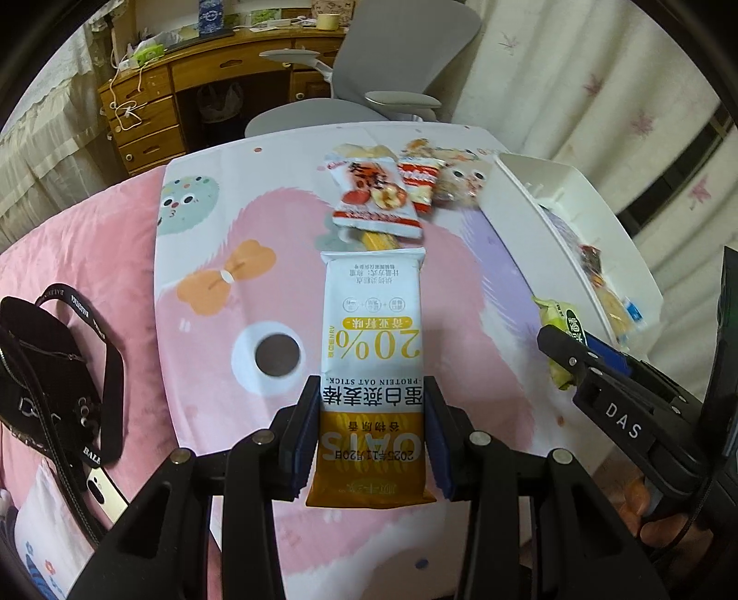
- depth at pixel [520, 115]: 474 mm
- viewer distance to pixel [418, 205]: 317 mm
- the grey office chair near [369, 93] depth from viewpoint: 457 mm
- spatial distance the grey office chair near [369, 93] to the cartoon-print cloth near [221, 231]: 433 mm
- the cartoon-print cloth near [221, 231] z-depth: 287 mm
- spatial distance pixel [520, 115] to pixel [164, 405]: 902 mm
